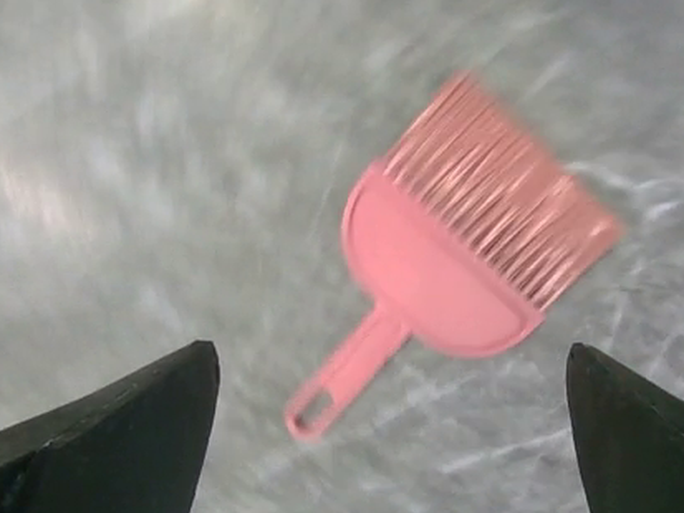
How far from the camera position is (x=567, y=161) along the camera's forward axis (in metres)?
0.331

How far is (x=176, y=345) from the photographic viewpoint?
33.6cm

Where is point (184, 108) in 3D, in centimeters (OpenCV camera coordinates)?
(-7.4, -7.0, 32.2)

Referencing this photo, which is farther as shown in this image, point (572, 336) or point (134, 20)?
point (572, 336)

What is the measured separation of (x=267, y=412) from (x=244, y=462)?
30 mm

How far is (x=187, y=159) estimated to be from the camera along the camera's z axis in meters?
0.325

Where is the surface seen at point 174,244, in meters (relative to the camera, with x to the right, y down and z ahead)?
(-0.081, -0.006, 0.330)

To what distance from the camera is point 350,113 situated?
1.065 ft

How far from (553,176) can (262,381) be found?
185mm

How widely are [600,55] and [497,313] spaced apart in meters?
0.144

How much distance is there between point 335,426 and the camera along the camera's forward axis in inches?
13.59

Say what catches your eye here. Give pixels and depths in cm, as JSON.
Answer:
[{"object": "pink brush", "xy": [476, 242], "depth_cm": 33.5}]

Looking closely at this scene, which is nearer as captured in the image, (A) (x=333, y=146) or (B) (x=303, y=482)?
(A) (x=333, y=146)

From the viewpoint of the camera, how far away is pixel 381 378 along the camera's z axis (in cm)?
34.3

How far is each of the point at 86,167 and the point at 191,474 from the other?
22.7 centimetres

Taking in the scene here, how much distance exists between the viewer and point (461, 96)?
12.80 inches

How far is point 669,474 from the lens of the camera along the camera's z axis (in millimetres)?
84
